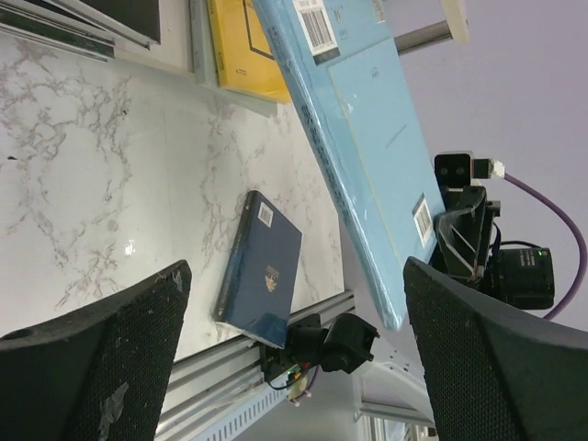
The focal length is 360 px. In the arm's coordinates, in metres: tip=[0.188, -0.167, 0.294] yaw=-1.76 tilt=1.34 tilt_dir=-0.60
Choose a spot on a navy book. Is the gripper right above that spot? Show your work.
Navy book: pixel (254, 303)
Where the gripper would land: left of the image
Error right in the image: about 0.312 m
Error up in the image: about -0.014 m
Image right, in the arm's axes = (cos(yaw), sin(yaw)) = (cos(-1.76), sin(-1.76)) = (-0.188, -0.982)
Image up, in the arm's axes = (-sin(yaw), cos(yaw)) = (0.982, -0.188)
Move = error right * image right + error up * image up = 0.312 * (-0.188, -0.982) + (-0.014) * (0.982, -0.188) = (-0.072, -0.304) m
Target = tip + move = (0.188, -0.167) + (-0.072, -0.304) = (0.116, -0.471) m
Length of the move = sqrt((-0.072)^2 + (-0.304)^2) = 0.312 m
Lined up (within 0.02 m)? 0.312 >= 0.02, so no
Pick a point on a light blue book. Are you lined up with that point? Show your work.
Light blue book: pixel (333, 50)
Where the gripper would land: left of the image
Error right in the image: about 0.037 m
Error up in the image: about 0.127 m
Image right, in the arm's axes = (cos(yaw), sin(yaw)) = (cos(-1.76), sin(-1.76)) = (-0.188, -0.982)
Image up, in the arm's axes = (-sin(yaw), cos(yaw)) = (0.982, -0.188)
Move = error right * image right + error up * image up = 0.037 * (-0.188, -0.982) + 0.127 * (0.982, -0.188) = (0.118, -0.060) m
Target = tip + move = (0.188, -0.167) + (0.118, -0.060) = (0.306, -0.227) m
Length of the move = sqrt(0.118^2 + (-0.060)^2) = 0.132 m
Lined up (within 0.02 m)? 0.132 >= 0.02, so no
